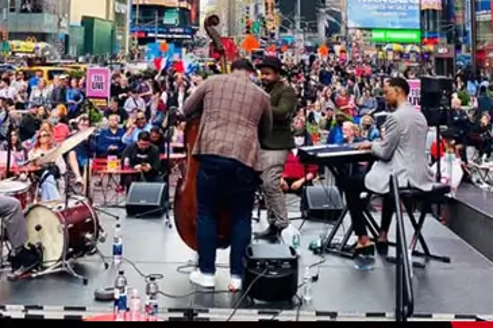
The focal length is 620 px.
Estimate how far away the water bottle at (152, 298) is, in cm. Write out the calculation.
Edge pixels: (152, 275), (152, 317)
Real size: about 34.4 cm
Size in the image = 317 - 275 = 42 px
Depth = focal length * real size / size in the image = 620 * 34.4 / 42 = 507.8 cm
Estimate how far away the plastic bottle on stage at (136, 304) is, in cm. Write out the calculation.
Edge pixels: (136, 288), (136, 320)
Real size: about 23.0 cm
Size in the image = 320 - 288 = 32 px
Depth = focal length * real size / size in the image = 620 * 23.0 / 32 = 445.6 cm
